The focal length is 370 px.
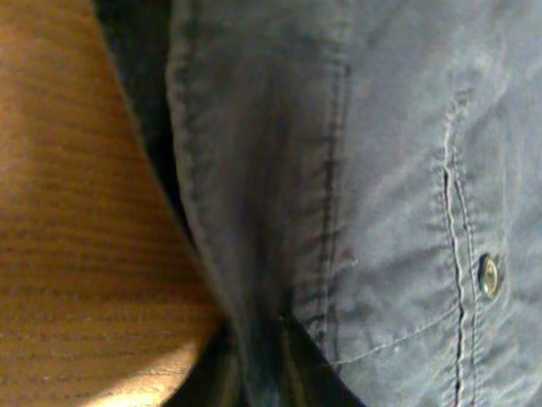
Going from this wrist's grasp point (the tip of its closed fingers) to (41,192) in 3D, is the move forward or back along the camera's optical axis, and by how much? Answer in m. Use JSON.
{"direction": "back", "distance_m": 0.018}

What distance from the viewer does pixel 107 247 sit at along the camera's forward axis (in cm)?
8.5

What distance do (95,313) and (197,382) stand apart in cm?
3.7

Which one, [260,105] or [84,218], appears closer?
[84,218]

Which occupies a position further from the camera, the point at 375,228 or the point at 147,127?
the point at 375,228

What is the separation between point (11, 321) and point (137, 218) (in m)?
0.034

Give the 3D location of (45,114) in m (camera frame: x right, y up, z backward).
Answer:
(-0.048, 0.019, -0.077)

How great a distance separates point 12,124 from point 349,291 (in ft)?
0.329

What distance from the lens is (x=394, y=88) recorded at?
12.7 centimetres

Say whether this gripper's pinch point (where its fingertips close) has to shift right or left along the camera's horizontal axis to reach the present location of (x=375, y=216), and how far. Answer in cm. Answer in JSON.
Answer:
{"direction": "right", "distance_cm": 3.8}

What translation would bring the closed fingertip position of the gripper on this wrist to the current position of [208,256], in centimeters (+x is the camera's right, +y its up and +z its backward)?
(-1.3, 2.0, -0.1)

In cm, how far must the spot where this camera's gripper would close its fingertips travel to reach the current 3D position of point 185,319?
1.9

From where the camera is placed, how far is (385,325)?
4.96 inches

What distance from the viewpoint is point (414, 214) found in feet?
0.436

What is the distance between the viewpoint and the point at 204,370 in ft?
0.216

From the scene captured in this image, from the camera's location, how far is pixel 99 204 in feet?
0.274

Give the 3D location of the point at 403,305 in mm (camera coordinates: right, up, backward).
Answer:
(47, -36, -131)

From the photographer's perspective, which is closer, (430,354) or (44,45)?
(44,45)

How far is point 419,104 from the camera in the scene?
0.437 feet

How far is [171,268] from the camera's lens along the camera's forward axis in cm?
9.3

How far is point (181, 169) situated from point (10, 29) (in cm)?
4.5

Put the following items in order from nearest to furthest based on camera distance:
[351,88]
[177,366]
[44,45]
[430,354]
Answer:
[44,45], [177,366], [351,88], [430,354]

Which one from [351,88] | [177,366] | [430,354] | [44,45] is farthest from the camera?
[430,354]

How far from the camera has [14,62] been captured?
2.88 inches

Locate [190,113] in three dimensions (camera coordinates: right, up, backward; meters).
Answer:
(-0.021, 0.023, -0.093)

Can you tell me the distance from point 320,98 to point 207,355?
7.8 cm

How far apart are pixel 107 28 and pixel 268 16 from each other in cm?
4.3
